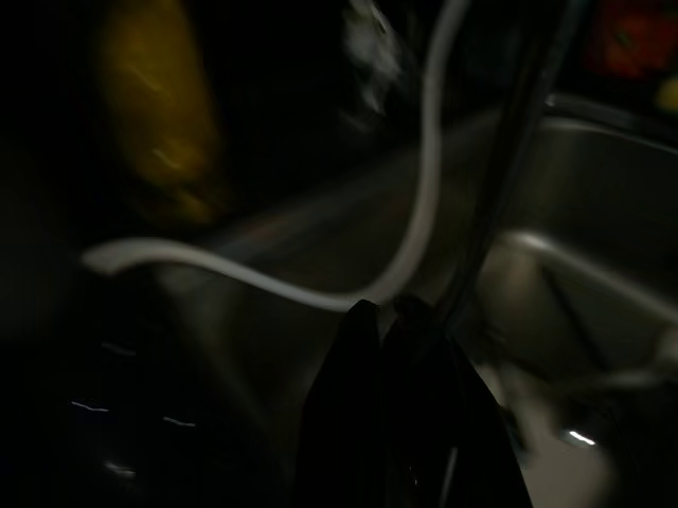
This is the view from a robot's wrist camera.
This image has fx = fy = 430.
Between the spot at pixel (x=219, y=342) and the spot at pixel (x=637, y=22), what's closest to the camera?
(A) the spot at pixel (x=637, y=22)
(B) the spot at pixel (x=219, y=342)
B
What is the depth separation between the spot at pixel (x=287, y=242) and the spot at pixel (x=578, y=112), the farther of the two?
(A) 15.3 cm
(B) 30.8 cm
A
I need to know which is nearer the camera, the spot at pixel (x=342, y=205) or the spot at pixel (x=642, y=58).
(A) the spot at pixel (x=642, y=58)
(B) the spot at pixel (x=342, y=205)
B
